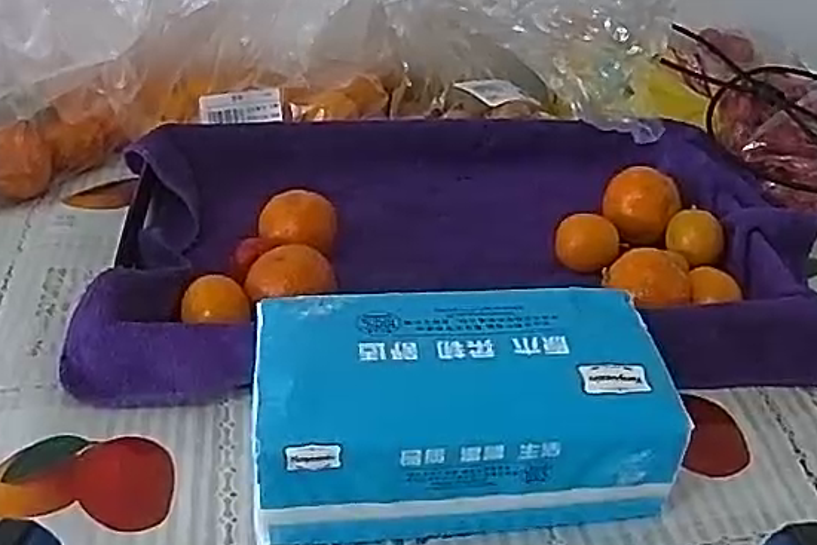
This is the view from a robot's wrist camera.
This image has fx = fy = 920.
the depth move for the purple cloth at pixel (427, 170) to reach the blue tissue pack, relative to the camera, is closer
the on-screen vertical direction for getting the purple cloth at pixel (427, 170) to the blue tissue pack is down
